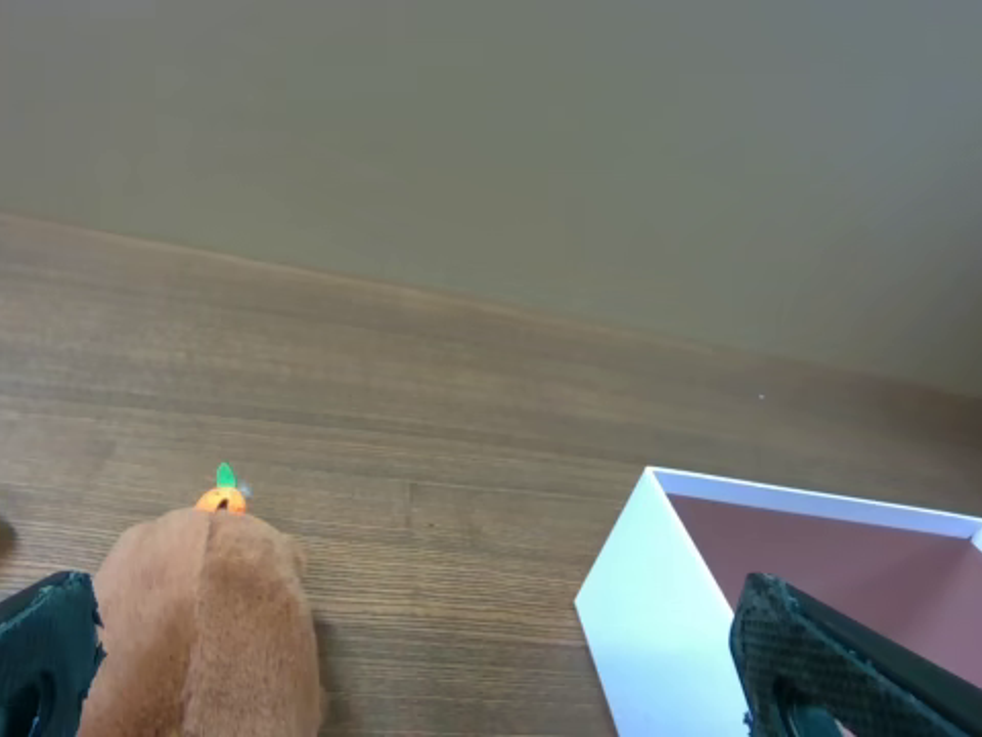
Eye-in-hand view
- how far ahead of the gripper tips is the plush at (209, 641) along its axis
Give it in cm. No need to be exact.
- Close to 6 cm.
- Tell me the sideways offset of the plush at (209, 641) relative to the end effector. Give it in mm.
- I'd say 59 mm left.
